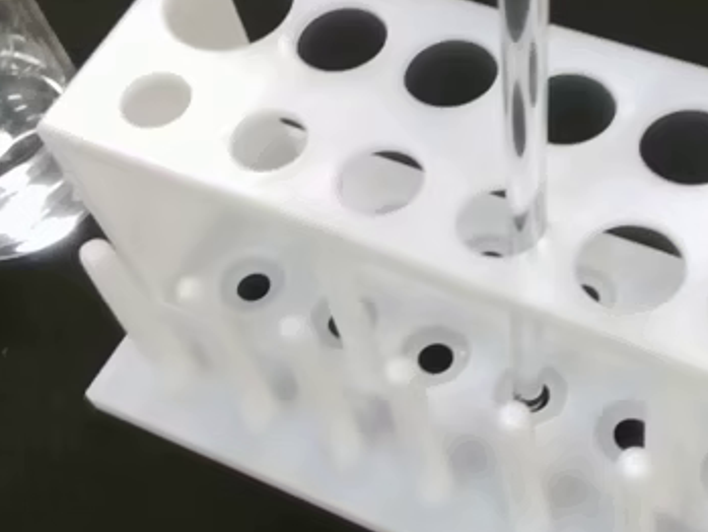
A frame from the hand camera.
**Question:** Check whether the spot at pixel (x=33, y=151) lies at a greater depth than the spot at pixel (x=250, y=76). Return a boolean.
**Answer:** True

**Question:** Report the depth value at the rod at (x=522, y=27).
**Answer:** 195 millimetres

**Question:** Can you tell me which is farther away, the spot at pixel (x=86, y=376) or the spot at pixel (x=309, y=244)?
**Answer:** The spot at pixel (x=86, y=376)

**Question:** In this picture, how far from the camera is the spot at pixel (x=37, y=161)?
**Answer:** 363 millimetres

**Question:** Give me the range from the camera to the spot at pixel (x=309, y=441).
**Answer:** 326 millimetres

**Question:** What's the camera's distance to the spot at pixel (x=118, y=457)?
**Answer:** 341 millimetres

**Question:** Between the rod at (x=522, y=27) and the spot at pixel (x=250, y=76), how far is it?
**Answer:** 104 millimetres

